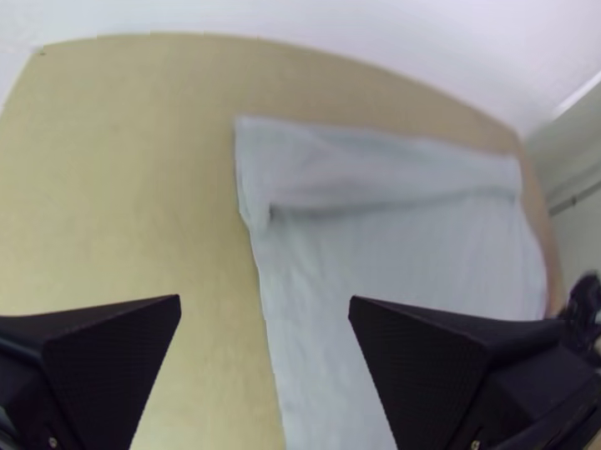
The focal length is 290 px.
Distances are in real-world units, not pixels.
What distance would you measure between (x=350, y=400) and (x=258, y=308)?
0.135 m

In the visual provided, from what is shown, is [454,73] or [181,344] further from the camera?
[454,73]

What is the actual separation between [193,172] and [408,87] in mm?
451

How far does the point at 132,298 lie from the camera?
0.207 meters

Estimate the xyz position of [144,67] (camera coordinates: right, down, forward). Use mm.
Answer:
(-193, -207, 290)

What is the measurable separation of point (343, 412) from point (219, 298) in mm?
168

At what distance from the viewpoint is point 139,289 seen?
0.213m

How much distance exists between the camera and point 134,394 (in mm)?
62

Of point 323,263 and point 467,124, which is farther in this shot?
point 467,124

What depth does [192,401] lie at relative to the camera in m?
0.197

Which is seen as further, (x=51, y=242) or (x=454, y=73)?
(x=454, y=73)

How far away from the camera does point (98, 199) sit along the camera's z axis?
0.727 feet

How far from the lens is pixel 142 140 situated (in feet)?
0.848

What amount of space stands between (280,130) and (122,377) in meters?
0.310

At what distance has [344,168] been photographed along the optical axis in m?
0.342

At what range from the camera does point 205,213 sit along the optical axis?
25.9 centimetres

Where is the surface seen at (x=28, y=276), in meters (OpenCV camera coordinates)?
(-0.242, 0.047, 0.170)

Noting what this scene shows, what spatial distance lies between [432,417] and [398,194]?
332 millimetres

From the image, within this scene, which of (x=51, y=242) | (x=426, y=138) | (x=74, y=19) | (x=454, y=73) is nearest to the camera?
(x=51, y=242)

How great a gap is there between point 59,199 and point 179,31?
0.306 meters

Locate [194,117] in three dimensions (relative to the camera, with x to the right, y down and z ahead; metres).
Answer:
(-0.115, -0.122, 0.291)

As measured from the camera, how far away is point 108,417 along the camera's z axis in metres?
0.047

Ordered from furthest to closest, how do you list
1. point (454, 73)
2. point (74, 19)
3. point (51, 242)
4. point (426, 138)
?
point (454, 73)
point (426, 138)
point (74, 19)
point (51, 242)
